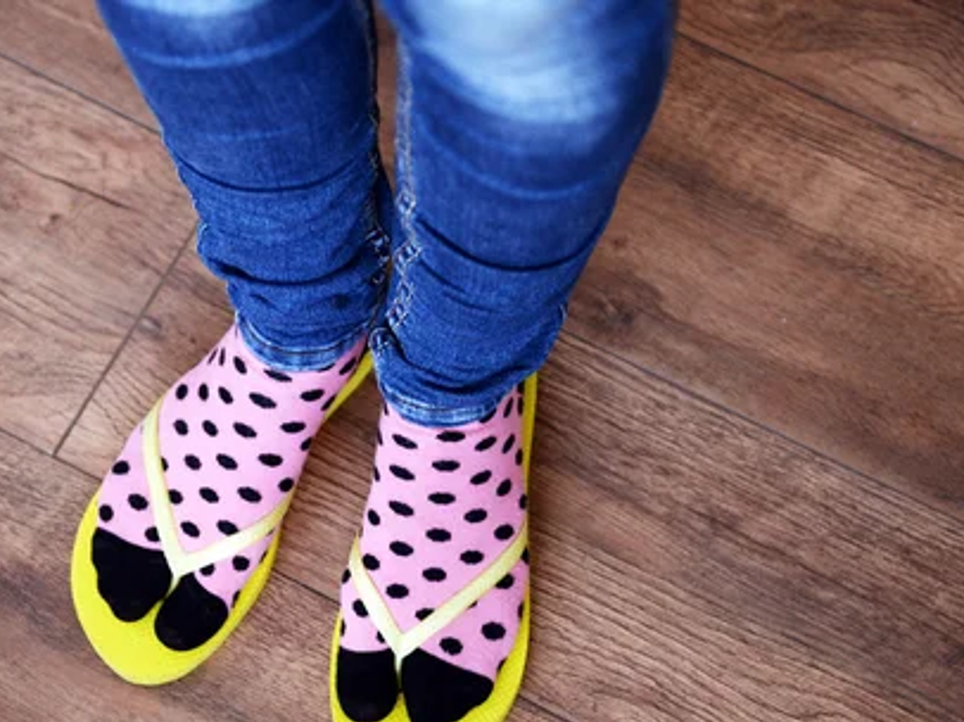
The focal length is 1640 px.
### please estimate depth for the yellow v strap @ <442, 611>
34.9 inches

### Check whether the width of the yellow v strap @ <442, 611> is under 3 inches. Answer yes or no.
no

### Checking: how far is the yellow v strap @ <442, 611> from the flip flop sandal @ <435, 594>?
0.4 inches

